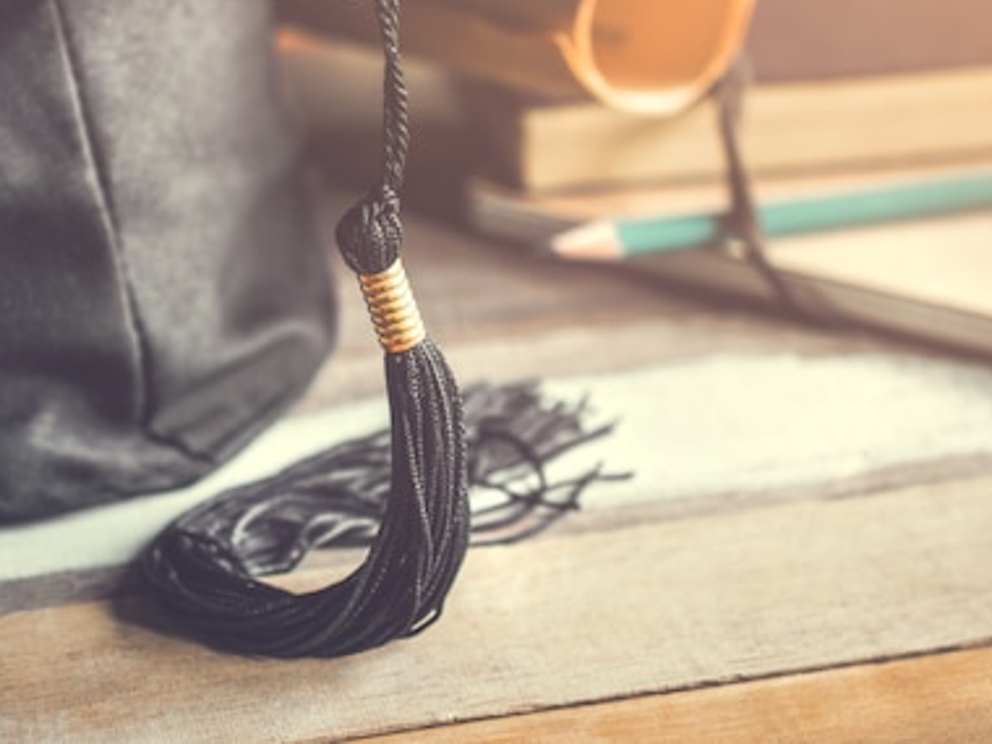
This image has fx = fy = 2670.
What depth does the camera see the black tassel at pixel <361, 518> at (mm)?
roughly 663 millimetres
